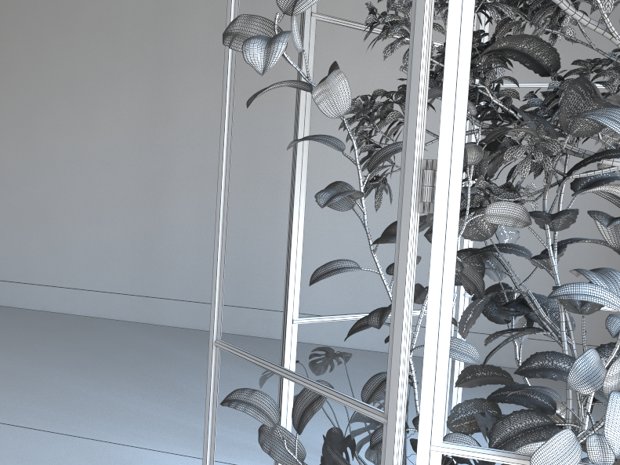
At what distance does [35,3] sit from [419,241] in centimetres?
534

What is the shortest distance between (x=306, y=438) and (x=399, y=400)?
132 inches

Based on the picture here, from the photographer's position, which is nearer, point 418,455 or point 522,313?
point 418,455

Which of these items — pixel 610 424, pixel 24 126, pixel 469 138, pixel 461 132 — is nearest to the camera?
pixel 610 424

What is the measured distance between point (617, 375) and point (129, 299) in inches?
289

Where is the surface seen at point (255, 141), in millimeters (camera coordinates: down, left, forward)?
(-997, 595, 7603)

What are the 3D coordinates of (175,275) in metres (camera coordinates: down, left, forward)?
(0.49, 1.53, 7.90)

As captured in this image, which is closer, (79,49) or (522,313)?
(522,313)

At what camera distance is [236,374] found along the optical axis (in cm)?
609

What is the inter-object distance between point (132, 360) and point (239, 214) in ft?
6.92

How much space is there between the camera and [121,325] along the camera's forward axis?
307 inches

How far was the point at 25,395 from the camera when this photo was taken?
510 cm

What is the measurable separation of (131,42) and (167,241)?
232 cm

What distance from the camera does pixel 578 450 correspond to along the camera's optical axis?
1349mm

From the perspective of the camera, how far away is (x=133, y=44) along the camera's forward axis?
7.91 meters

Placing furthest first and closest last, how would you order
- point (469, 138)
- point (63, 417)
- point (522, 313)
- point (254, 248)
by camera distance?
point (254, 248) > point (469, 138) > point (63, 417) > point (522, 313)

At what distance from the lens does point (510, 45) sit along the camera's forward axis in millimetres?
2260

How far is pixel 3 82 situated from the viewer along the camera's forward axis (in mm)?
8351

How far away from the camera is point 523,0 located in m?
2.35

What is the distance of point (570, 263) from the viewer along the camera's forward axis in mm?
6879

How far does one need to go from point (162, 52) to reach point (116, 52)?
592 mm

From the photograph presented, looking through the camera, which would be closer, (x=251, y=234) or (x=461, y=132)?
(x=461, y=132)

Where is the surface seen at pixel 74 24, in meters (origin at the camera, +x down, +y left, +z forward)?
(-2.45, 2.77, 8.08)
